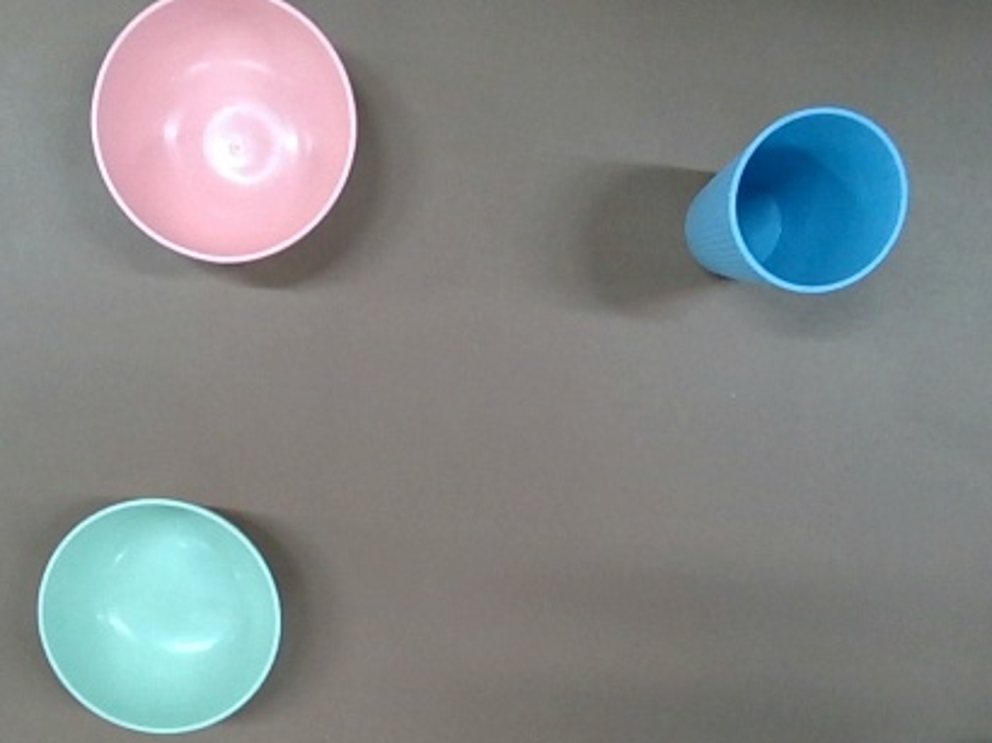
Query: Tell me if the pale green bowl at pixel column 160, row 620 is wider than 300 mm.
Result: no
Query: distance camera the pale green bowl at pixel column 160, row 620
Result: 22.4 in, roughly.
